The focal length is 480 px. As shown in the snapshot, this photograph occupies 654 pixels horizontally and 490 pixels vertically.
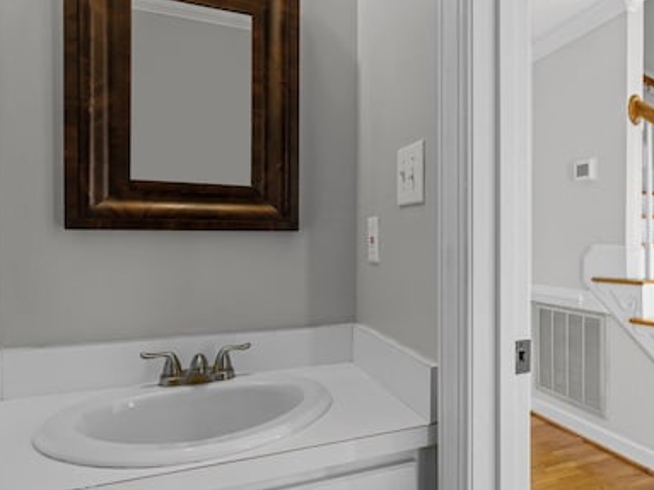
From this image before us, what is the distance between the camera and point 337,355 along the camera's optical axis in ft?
4.46

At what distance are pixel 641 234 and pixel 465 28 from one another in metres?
2.17

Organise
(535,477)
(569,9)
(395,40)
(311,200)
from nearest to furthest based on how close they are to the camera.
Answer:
(395,40) < (311,200) < (535,477) < (569,9)

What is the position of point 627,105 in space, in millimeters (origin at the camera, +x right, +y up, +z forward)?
(1585, 743, 2298)

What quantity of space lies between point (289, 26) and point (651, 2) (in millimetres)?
2873

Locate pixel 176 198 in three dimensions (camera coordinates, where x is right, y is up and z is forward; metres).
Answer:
(-0.36, 0.11, 1.27)

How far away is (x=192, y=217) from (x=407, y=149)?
0.58 m

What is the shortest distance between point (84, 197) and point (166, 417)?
0.53 m

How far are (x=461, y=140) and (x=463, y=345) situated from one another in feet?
1.12

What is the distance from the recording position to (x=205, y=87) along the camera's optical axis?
4.25 feet

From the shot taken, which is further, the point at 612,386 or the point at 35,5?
the point at 612,386

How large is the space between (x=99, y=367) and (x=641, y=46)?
9.17 ft

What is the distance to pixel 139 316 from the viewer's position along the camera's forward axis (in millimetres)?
1267

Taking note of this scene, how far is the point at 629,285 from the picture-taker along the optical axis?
2214mm

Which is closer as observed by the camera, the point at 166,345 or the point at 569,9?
the point at 166,345

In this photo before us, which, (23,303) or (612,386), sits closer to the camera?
(23,303)

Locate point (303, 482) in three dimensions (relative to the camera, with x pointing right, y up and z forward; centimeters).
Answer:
(-3, -41, 85)

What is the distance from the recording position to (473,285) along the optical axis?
2.51 feet

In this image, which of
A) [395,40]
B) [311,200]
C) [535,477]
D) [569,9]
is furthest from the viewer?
[569,9]

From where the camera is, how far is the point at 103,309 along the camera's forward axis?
125 centimetres

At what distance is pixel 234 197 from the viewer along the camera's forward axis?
1305mm

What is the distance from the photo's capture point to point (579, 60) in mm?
2626

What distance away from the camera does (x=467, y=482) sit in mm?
778
